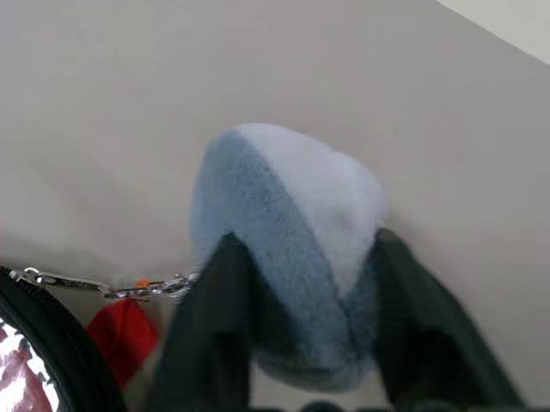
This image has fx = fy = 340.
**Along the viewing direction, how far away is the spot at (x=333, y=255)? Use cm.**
~7.0 cm.

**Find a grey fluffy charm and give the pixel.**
(x=284, y=232)

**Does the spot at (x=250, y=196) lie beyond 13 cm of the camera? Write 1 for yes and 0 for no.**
0

